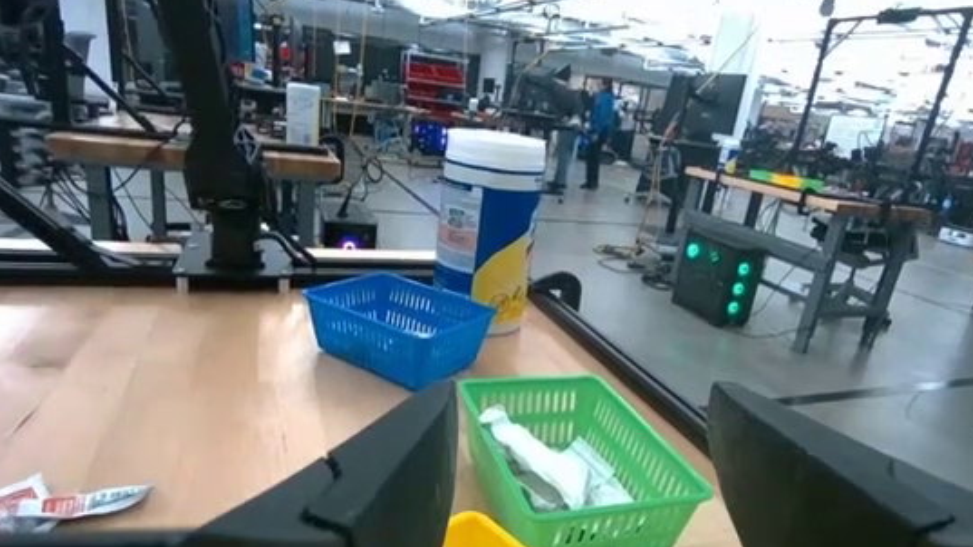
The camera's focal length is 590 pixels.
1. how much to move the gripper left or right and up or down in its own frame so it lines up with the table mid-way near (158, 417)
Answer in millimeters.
Aligning the claw with the table mid-way near (158, 417) in the gripper frame takes 281 mm left and 165 mm down.
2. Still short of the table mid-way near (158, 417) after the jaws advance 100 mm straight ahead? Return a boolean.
True
